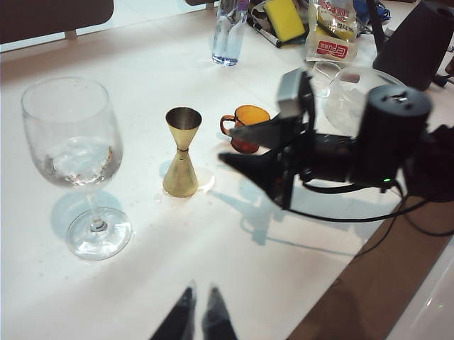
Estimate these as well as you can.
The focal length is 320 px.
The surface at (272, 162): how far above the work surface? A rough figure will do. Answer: Approximately 113 mm
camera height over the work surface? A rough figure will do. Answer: Approximately 370 mm
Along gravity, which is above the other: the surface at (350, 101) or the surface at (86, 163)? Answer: The surface at (86, 163)
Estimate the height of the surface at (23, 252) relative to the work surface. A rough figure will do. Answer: Approximately 0 mm
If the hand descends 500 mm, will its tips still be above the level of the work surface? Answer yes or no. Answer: No
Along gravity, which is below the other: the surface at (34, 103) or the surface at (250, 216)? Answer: The surface at (250, 216)
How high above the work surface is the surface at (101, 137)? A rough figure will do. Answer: Approximately 169 mm
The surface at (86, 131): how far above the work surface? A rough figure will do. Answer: Approximately 177 mm
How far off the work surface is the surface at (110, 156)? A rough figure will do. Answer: Approximately 148 mm
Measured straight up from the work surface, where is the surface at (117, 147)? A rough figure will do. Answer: Approximately 150 mm
